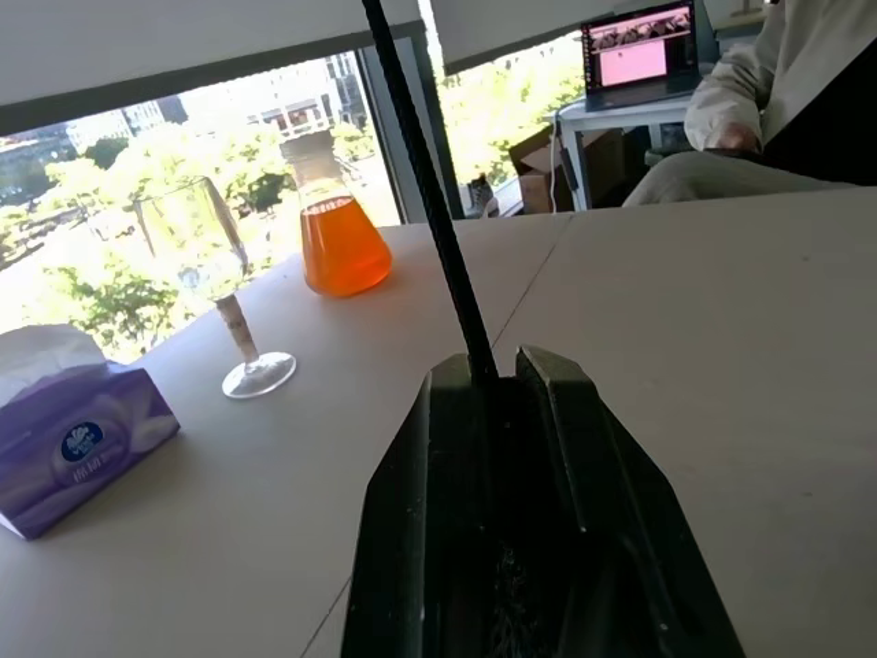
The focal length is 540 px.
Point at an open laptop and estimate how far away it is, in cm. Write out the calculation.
Location: (640, 47)
Edge pixels: (586, 65), (696, 45)
Size in the image = sqrt((696 - 586)^2 + (65 - 45)^2) = 112 px
Physical size ≈ 27.0 cm
Depth = focal length * physical size / size in the image = 540 * 27.0 / 112 = 130.2 cm
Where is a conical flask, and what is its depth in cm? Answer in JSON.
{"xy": [339, 233], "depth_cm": 55.5}
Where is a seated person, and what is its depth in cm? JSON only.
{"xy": [768, 96], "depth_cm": 92.1}
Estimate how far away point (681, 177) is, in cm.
65.2
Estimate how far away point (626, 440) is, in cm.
7.0
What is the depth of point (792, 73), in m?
0.859
